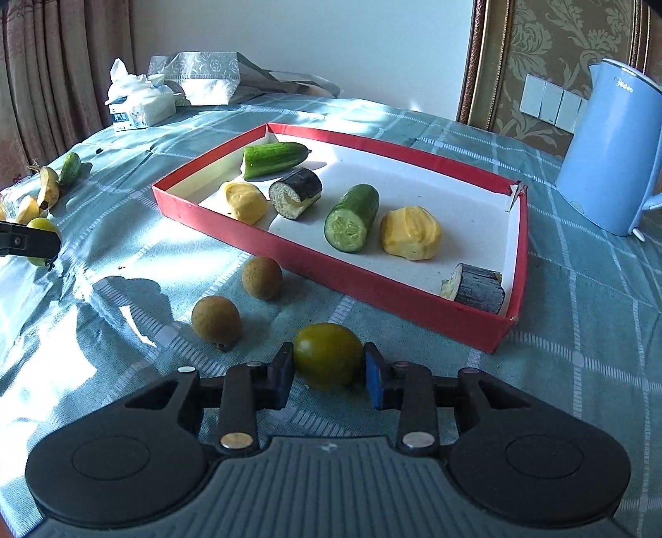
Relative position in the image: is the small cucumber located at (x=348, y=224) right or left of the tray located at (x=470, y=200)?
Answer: left
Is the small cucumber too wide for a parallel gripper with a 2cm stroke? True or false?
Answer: True.
